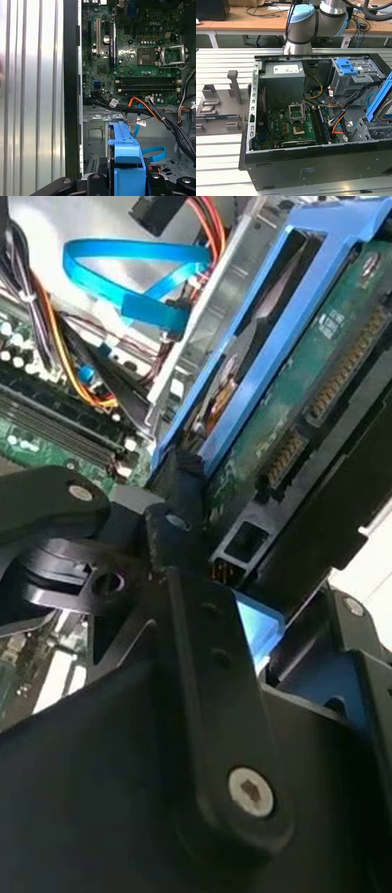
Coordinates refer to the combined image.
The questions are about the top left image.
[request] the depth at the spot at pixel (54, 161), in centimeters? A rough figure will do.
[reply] approximately 44 cm
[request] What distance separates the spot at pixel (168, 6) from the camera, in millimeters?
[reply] approximately 353 mm
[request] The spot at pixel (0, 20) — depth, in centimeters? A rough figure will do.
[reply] approximately 45 cm
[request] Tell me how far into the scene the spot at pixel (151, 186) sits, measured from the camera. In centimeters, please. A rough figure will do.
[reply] approximately 10 cm
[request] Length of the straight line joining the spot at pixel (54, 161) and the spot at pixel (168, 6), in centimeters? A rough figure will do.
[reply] approximately 45 cm
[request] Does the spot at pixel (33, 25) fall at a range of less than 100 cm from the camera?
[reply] yes
